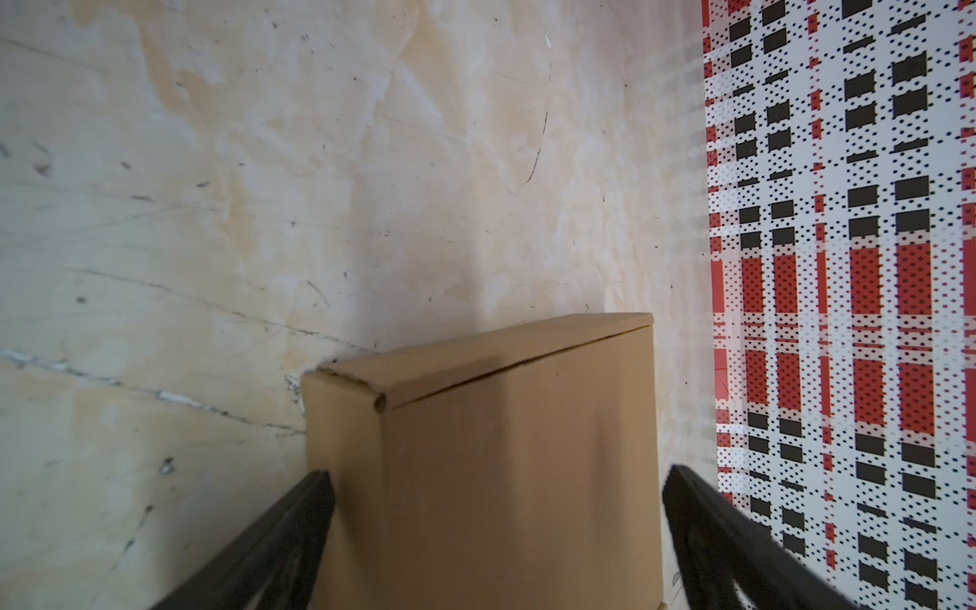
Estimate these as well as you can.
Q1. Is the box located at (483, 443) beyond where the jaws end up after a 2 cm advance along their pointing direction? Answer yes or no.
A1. no

